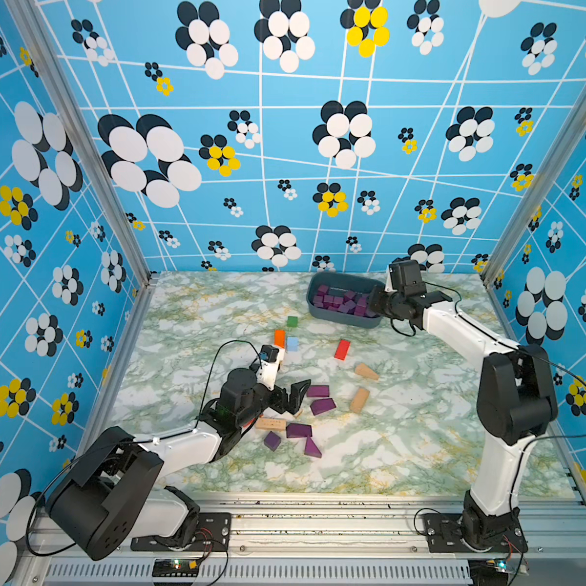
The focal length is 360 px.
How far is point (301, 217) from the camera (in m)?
1.103
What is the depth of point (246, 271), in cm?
123.6
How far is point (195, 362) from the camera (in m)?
1.023
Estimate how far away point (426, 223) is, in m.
1.117
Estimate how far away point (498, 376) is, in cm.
51.2
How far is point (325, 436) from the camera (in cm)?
88.7
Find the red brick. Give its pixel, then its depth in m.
(343, 345), 1.049 m
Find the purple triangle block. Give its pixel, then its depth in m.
(311, 449), 0.845 m
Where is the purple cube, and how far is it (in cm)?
(272, 441), 86.3 cm
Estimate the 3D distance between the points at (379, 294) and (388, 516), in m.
0.497
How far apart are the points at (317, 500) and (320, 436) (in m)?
0.139
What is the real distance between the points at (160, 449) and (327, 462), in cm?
46.7
